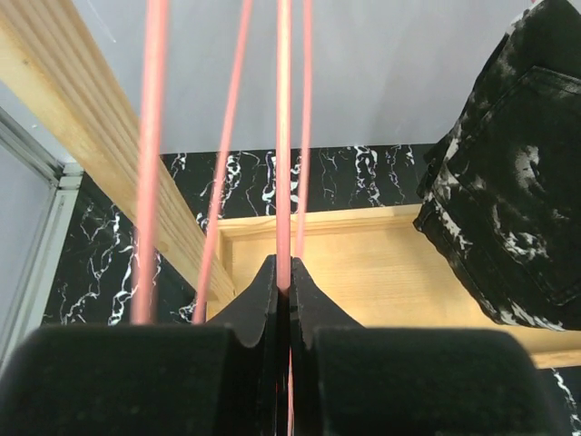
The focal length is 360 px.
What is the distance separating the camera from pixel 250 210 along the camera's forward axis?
592 mm

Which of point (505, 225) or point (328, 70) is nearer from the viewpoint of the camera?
point (505, 225)

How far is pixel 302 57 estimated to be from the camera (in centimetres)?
46.3

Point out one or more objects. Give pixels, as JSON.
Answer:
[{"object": "empty pink hanger", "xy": [284, 136]}]

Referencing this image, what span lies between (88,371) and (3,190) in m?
0.686

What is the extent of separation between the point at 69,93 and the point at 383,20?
0.402 m

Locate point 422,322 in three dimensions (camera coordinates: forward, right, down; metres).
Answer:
(0.497, 0.184, 0.143)

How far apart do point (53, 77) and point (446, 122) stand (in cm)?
60.0

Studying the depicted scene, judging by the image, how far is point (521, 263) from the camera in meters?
0.307

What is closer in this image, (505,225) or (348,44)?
(505,225)

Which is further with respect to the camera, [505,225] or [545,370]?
[545,370]

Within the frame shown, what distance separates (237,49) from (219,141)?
19.4 centimetres

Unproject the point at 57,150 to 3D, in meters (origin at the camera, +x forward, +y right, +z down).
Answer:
(0.630, -0.422, -0.128)

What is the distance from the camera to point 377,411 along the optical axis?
0.030 meters

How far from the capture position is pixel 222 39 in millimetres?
444

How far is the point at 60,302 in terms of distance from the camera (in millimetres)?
527

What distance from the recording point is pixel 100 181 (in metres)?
0.184

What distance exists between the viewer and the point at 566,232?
0.833 feet
